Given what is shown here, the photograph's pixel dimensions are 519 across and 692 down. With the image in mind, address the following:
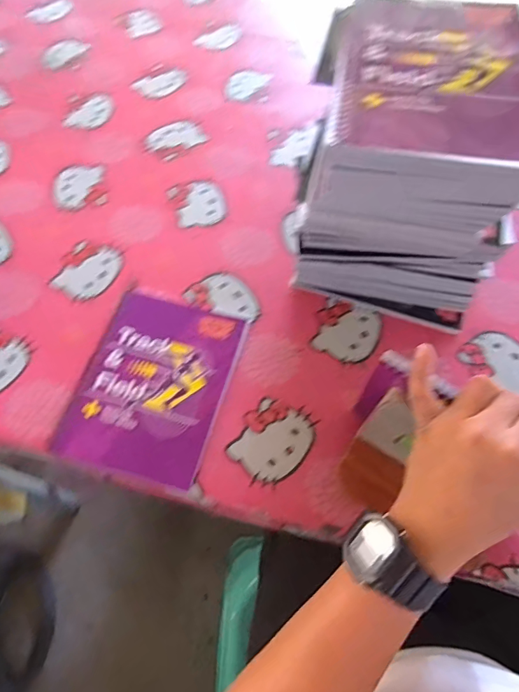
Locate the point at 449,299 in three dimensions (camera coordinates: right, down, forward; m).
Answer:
(0.212, -0.052, 0.466)

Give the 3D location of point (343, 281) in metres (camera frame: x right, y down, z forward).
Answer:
(0.096, -0.074, 0.480)

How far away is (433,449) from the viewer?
0.850 feet

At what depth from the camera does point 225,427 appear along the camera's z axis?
0.423 m

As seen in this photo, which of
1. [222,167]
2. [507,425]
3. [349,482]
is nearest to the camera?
[507,425]

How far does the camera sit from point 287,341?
0.468 meters

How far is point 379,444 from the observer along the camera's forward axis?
0.401 metres

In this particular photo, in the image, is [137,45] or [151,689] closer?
[137,45]

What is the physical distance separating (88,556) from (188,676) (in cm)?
39.5

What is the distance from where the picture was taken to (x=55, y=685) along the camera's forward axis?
0.992 m

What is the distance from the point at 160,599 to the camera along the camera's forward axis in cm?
109.2

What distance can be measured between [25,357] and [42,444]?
0.346 feet

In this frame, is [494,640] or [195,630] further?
[195,630]

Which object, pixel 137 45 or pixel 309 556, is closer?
pixel 309 556

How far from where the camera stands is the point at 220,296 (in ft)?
1.636

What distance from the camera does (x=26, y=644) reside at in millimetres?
1019

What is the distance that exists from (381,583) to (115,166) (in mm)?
594

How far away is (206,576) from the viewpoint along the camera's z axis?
43.60 inches

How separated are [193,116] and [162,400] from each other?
17.90 inches

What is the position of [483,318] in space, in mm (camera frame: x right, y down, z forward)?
(254, -31, 472)

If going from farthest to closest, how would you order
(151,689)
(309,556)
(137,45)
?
(151,689)
(137,45)
(309,556)

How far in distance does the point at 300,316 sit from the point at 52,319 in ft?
0.930

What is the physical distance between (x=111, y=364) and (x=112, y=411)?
0.053 meters
